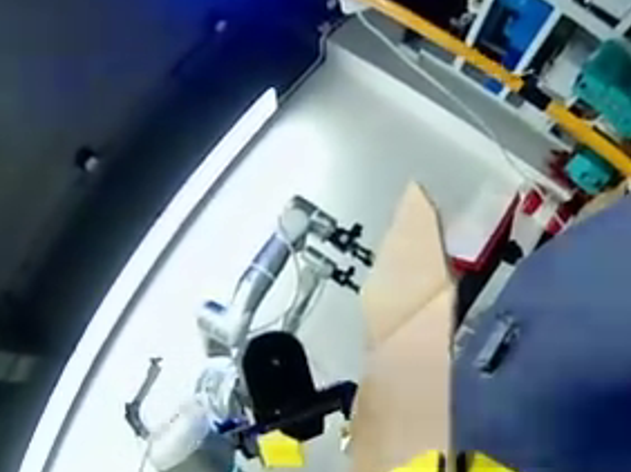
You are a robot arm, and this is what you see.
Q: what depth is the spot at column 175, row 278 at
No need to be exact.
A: Approx. 11 ft
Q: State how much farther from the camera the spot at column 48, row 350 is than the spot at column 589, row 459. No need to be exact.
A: Approx. 10 ft
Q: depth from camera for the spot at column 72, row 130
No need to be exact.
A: Approx. 9 ft
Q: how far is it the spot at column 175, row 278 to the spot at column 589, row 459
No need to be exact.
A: Approx. 11 ft
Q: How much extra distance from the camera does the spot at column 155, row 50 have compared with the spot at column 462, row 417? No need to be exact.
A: Approx. 8 ft
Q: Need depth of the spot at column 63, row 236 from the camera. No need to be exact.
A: Approx. 11 ft
